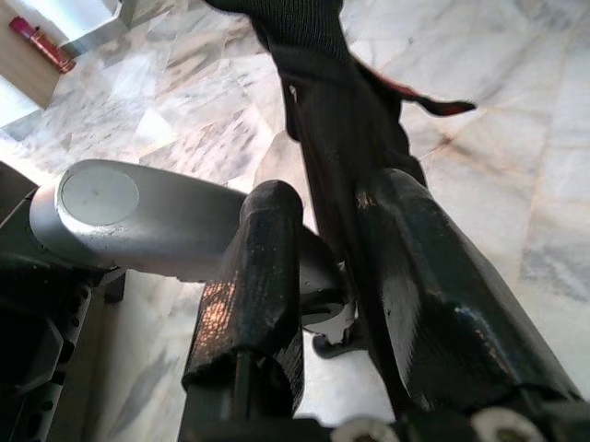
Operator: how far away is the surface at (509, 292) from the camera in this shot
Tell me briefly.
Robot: 79 millimeters, roughly.
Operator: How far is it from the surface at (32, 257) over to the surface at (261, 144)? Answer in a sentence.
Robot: My estimate is 874 millimeters.
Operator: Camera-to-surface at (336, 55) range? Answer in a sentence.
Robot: Its depth is about 110 millimeters.
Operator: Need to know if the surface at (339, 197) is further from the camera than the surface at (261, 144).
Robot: no
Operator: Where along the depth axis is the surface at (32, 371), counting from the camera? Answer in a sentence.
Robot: It's roughly 226 millimeters from the lens.
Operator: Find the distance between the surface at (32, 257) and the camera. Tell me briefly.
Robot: 251 millimeters, roughly.
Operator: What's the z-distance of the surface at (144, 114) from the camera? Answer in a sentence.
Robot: The surface at (144, 114) sits about 1428 millimeters away.
